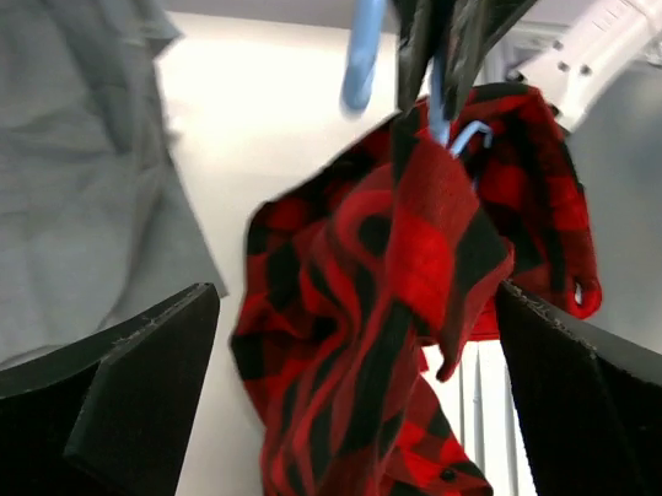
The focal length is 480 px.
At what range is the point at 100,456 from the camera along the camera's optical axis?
0.087 metres

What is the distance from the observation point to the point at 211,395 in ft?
1.500

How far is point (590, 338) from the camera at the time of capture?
96 millimetres

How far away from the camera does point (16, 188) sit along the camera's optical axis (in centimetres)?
53.1

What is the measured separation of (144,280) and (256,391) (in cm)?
17.4

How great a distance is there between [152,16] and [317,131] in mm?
238

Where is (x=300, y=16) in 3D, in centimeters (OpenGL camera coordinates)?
(-4.8, 36.0, -73.3)

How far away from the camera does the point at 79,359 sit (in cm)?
9.0

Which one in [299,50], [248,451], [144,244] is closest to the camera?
[248,451]

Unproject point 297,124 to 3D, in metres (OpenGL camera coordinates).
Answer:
(-0.042, 0.157, -0.609)

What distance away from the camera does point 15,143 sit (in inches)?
18.79

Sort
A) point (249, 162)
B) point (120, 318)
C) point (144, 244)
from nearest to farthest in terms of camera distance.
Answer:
point (120, 318), point (144, 244), point (249, 162)

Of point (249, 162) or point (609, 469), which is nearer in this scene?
point (609, 469)

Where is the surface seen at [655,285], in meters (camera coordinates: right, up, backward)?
(0.359, -0.042, -0.515)

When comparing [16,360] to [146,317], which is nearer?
[146,317]

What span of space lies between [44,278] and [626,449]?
1.761 ft

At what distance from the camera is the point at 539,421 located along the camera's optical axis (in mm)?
112

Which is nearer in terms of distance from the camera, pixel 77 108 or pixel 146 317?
pixel 146 317

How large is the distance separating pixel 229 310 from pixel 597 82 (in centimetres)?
40.7

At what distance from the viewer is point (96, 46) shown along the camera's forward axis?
43.2cm

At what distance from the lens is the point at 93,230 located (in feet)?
1.657

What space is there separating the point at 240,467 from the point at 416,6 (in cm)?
42.8

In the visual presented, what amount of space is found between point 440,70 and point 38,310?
50.0 cm
